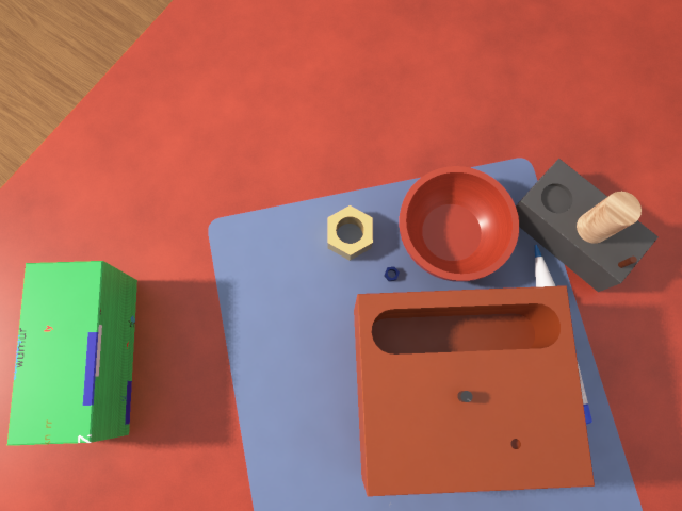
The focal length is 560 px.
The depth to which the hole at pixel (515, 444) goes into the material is 0.3 cm.
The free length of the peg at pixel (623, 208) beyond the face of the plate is 4.2 cm.
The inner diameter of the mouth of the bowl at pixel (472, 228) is 7.4 cm.
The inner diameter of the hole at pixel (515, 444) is 0.6 cm.
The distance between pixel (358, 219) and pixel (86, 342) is 19.4 cm.
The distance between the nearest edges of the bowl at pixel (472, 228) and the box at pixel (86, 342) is 19.0 cm.
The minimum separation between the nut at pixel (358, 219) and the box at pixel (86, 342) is 14.0 cm.
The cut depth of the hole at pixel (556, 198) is 0.4 cm.
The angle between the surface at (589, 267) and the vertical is 0 deg.
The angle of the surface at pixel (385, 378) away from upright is 90 deg.
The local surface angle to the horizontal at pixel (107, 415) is 90 deg.
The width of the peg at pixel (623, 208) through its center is 2.2 cm.
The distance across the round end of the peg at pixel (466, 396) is 0.6 cm.
